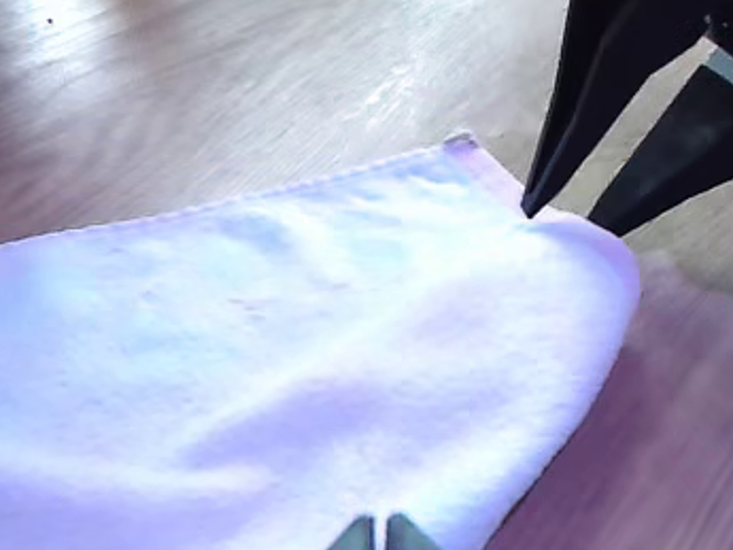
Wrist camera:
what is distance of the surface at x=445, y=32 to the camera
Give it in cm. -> Roughly 45 centimetres.
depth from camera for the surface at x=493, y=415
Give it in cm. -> Roughly 25 centimetres.
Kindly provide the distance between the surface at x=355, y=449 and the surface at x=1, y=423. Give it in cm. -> Roughly 9 centimetres.
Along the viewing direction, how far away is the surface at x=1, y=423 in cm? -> Roughly 25 centimetres.
